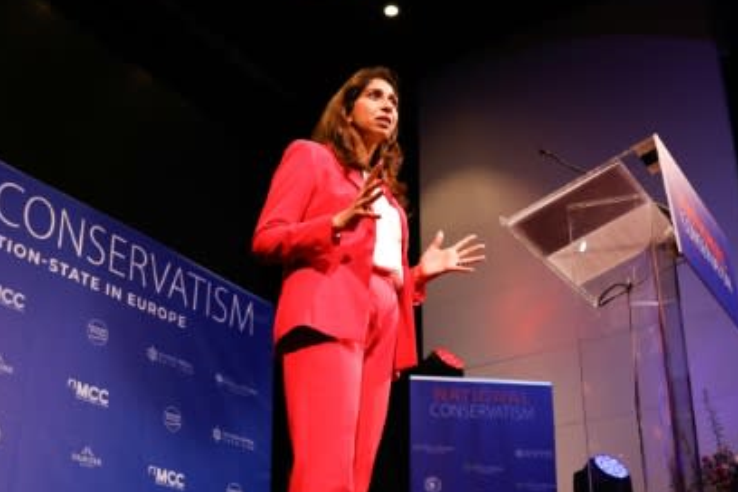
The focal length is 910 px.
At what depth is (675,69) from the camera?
667cm

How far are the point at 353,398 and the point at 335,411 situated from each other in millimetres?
62

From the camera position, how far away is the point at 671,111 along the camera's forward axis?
21.6 feet

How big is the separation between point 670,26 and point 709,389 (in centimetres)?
277

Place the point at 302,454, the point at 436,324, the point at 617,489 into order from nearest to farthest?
the point at 302,454, the point at 617,489, the point at 436,324

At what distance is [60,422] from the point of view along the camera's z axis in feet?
14.1

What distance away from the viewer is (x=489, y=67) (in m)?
7.69

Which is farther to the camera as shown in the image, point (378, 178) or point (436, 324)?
point (436, 324)

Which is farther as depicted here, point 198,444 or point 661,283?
point 198,444

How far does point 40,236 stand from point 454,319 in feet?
11.3

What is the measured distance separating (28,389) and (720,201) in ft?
14.7

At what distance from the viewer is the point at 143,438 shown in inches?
185

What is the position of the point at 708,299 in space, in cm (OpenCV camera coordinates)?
(220, 35, 591)

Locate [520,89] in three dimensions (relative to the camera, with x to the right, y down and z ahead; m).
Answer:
(1.21, -1.25, 7.43)

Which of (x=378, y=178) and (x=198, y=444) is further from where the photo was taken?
(x=198, y=444)

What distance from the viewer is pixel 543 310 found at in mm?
6578

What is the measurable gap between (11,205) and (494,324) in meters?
3.63

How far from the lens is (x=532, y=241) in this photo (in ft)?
9.62

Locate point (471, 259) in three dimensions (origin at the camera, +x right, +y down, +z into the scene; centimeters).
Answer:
(28, 4, 250)

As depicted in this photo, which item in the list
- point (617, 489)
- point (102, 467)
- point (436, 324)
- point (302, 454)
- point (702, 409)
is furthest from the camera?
point (436, 324)

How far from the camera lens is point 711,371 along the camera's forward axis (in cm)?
566

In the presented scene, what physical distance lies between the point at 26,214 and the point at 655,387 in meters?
3.29

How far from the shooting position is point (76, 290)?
463cm
